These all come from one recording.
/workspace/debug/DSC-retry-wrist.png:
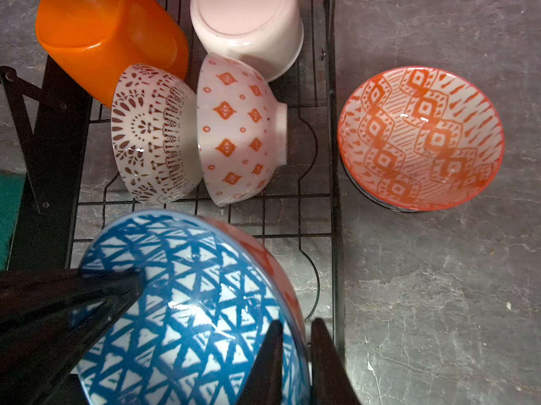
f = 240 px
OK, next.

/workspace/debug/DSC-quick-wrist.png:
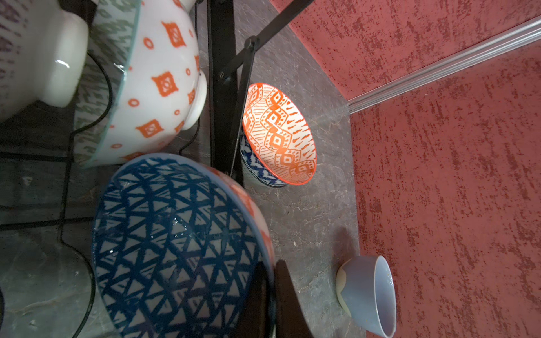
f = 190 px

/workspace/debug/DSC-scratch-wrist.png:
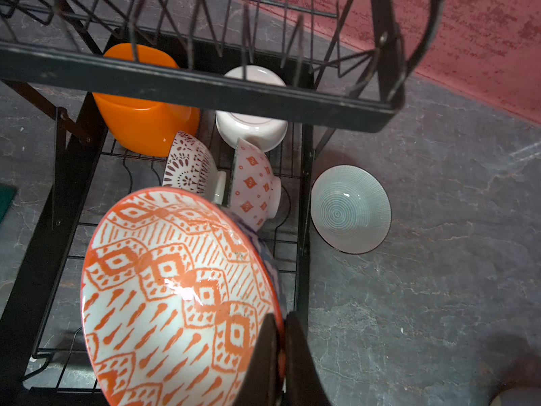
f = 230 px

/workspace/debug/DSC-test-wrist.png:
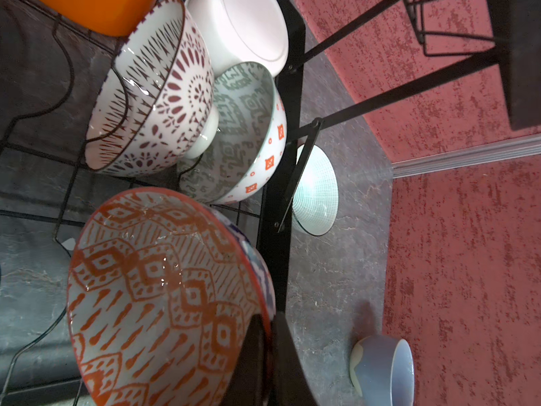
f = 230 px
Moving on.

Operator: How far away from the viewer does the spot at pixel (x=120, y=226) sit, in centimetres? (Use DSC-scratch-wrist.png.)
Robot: about 12.8 cm
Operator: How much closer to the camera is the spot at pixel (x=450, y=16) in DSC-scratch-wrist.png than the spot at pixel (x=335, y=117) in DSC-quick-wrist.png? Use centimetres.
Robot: 16.8 cm
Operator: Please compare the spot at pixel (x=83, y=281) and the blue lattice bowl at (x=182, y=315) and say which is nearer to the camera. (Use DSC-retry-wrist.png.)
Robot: the spot at pixel (x=83, y=281)
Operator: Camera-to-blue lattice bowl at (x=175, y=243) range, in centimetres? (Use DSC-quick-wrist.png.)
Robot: about 14.5 cm
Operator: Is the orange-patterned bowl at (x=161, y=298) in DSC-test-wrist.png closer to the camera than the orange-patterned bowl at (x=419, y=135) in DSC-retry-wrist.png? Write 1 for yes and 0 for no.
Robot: 1
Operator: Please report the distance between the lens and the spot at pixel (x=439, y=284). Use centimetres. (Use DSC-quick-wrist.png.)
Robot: about 41.3 cm
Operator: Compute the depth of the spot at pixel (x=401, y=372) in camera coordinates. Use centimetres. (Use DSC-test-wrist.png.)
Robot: about 42.9 cm
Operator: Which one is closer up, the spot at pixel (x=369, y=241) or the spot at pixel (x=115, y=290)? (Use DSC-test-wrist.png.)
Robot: the spot at pixel (x=115, y=290)
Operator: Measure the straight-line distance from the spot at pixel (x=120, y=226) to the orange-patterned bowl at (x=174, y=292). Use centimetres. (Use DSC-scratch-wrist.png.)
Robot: about 5.3 cm
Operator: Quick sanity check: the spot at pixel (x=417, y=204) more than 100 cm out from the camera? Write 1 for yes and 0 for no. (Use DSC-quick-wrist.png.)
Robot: 0
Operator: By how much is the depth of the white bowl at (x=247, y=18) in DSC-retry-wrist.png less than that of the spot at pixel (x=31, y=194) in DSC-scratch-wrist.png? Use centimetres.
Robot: 9.8 cm
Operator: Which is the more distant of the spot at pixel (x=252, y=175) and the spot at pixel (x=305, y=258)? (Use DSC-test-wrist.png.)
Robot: the spot at pixel (x=305, y=258)
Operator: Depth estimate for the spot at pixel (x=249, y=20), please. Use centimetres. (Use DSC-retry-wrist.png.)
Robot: about 21.3 cm
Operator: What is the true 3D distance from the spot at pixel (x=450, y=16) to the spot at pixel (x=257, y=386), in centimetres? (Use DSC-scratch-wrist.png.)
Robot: about 54.6 cm
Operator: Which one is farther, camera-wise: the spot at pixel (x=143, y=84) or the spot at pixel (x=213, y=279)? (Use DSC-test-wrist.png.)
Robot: the spot at pixel (x=143, y=84)
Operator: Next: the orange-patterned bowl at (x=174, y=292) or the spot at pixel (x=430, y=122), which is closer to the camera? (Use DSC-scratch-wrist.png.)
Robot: the orange-patterned bowl at (x=174, y=292)
